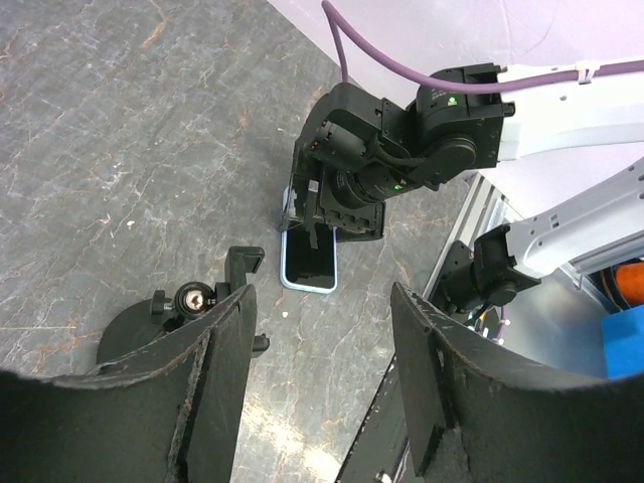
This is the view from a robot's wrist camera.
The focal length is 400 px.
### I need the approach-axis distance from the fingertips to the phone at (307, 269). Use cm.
Estimated 21.4 centimetres.

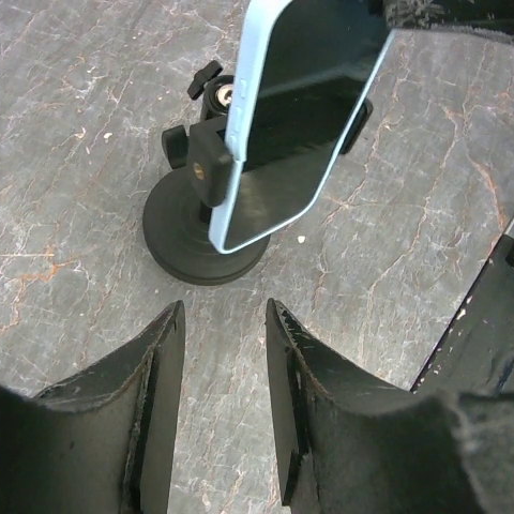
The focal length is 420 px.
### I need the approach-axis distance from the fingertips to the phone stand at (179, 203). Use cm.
Estimated 18.4 centimetres.

